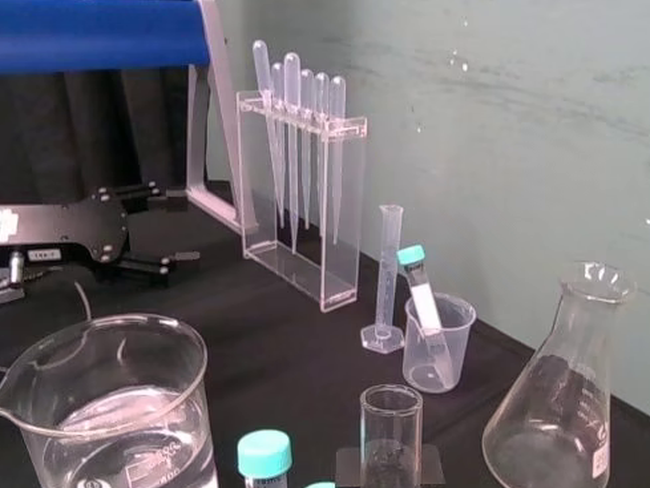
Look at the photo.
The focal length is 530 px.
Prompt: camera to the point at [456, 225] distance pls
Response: ~89.0 cm

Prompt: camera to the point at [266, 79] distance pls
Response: ~56.9 cm

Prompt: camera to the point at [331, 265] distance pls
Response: ~54.2 cm

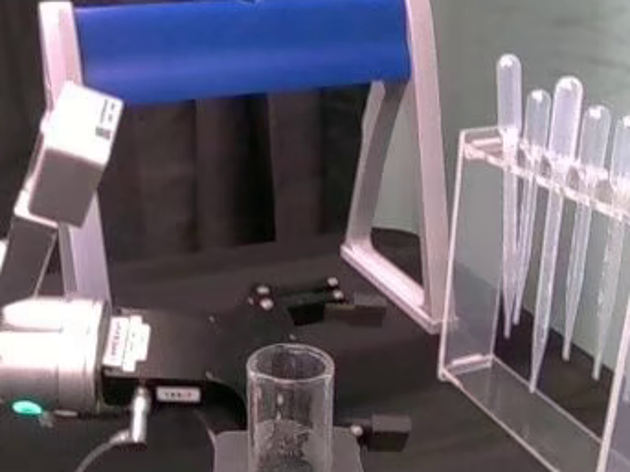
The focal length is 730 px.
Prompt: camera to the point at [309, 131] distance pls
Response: ~93.8 cm

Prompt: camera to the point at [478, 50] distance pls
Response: ~118.5 cm

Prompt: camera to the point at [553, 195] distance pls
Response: ~47.1 cm

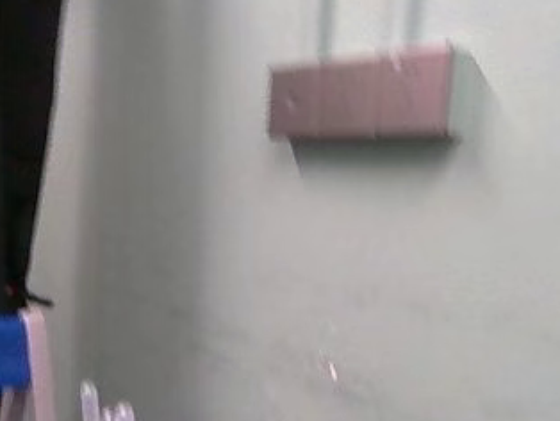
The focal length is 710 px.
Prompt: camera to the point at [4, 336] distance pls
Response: ~69.1 cm

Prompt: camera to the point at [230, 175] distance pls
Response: ~107.2 cm

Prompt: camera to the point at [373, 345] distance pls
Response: ~85.2 cm

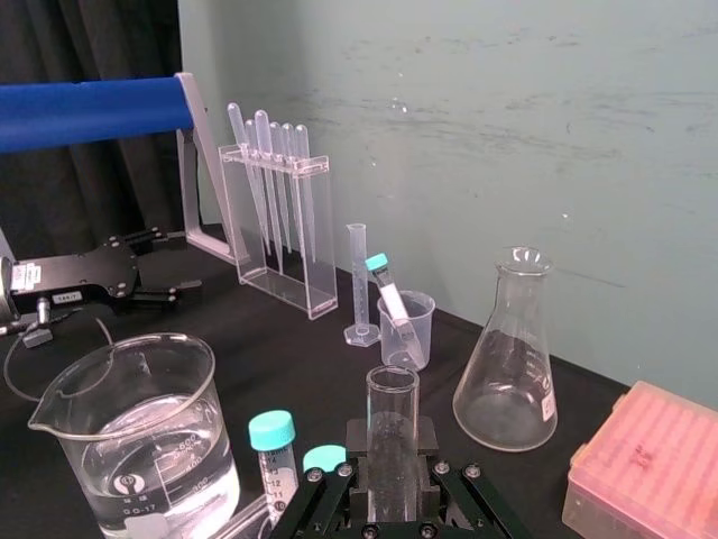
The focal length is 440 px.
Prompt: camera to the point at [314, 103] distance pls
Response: ~102.6 cm

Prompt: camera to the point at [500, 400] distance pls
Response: ~33.9 cm

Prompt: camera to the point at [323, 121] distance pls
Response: ~102.3 cm

